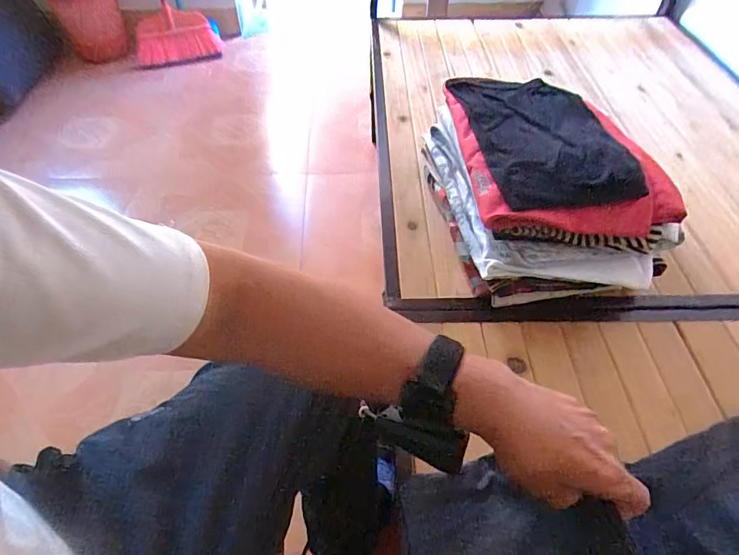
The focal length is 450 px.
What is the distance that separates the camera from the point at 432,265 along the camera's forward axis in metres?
0.651

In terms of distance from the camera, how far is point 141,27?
1.764m

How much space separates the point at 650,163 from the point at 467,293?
0.276 meters

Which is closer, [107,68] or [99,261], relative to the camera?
[99,261]

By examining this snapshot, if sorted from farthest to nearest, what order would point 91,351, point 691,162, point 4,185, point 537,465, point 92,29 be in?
1. point 92,29
2. point 691,162
3. point 537,465
4. point 91,351
5. point 4,185

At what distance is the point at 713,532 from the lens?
0.410 meters

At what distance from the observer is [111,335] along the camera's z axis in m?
0.247

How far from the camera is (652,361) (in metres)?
0.554

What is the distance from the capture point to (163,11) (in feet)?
5.915

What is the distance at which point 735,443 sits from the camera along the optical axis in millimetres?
464

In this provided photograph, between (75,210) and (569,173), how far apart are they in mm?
486

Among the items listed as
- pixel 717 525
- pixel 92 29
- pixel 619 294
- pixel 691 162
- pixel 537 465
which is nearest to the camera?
pixel 537 465

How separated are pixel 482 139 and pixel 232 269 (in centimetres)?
40.8

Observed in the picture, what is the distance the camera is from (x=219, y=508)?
447 mm

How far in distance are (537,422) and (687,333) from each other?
1.314 feet

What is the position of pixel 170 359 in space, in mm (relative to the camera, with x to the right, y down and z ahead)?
(-406, 168, 925)

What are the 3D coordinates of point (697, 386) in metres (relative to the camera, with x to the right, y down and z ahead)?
(0.393, 0.131, 0.543)

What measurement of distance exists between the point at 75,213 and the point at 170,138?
152.2 cm

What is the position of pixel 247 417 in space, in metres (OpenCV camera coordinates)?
(-0.121, 0.139, 0.449)

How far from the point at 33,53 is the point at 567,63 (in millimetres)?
1815

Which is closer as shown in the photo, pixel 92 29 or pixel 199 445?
pixel 199 445

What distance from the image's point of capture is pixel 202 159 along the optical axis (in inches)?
56.10

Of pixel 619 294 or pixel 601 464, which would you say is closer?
pixel 601 464
